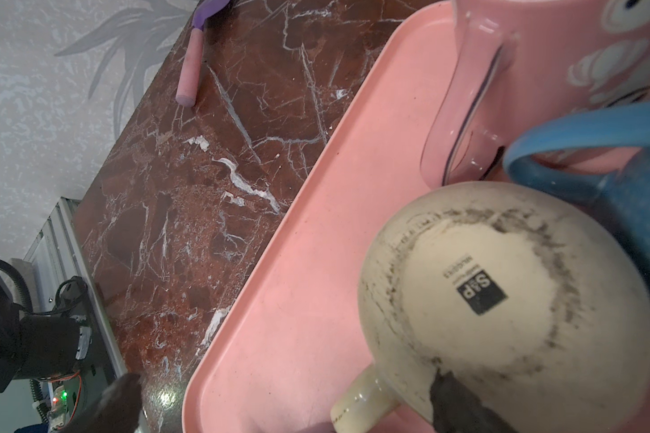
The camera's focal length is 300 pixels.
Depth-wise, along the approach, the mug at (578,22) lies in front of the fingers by 0.05 meters.
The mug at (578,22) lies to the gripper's right.
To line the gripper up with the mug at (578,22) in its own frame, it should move 0.10 meters to the right and 0.10 meters up.
